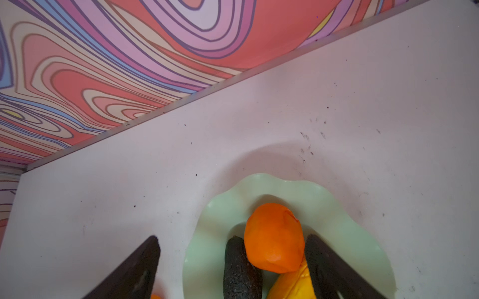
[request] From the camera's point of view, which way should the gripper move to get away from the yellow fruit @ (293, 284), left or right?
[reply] Left.
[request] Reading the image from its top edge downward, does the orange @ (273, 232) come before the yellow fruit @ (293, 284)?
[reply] Yes.
